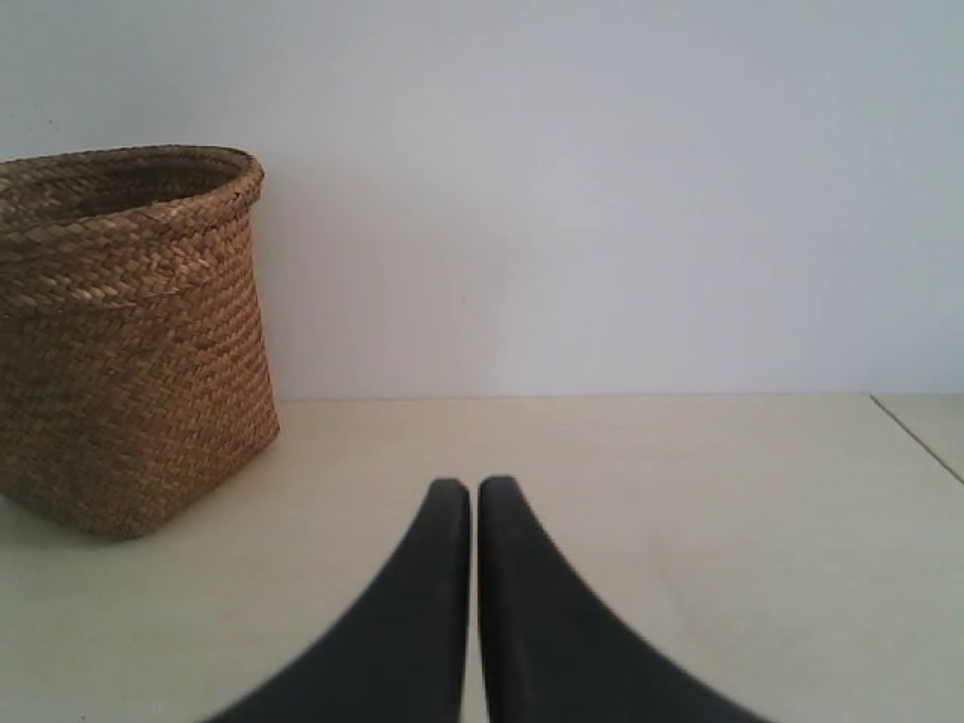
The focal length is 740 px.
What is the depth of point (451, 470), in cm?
59.9
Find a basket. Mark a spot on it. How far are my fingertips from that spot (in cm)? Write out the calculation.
Where the fingertips would meet: at (476, 526), depth ≈ 12.0 cm
Basket: at (136, 383), depth ≈ 47.5 cm
Forward = object depth - fingertip depth = 47.5 - 12.0 = 35.5 cm
Right of the fingertips ≈ -21.8 cm
Down from the fingertips ≈ 0.3 cm
Straight-line distance = √(forward² + right² + down²) = √(35.5² + (-21.8)² + 0.3²) = 41.7 cm
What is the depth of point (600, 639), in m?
0.073
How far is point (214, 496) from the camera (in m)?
0.571
